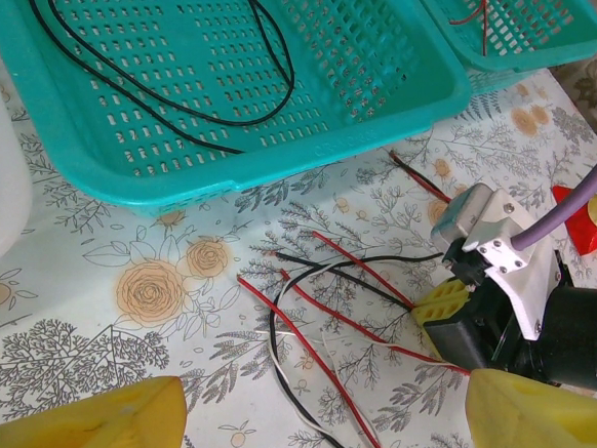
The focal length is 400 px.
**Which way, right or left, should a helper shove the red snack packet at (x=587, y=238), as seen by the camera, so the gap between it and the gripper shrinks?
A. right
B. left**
B

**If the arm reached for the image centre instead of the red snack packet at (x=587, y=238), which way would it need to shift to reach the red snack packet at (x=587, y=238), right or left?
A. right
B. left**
A

